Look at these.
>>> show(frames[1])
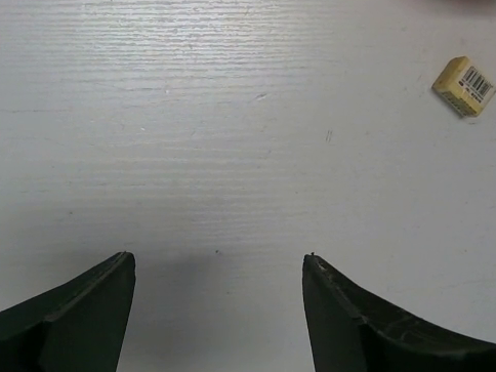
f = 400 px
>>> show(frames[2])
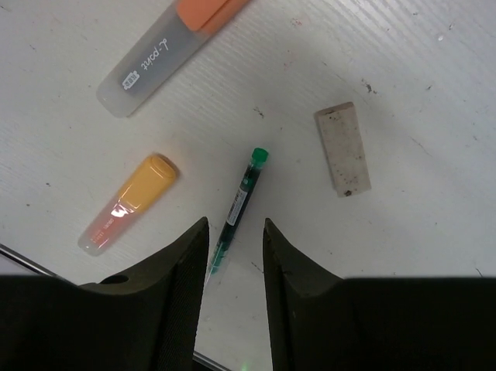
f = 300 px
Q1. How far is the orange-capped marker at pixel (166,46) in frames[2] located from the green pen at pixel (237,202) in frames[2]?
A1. Looks like 105 millimetres.

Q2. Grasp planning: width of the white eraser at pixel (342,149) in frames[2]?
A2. Roughly 21 millimetres.

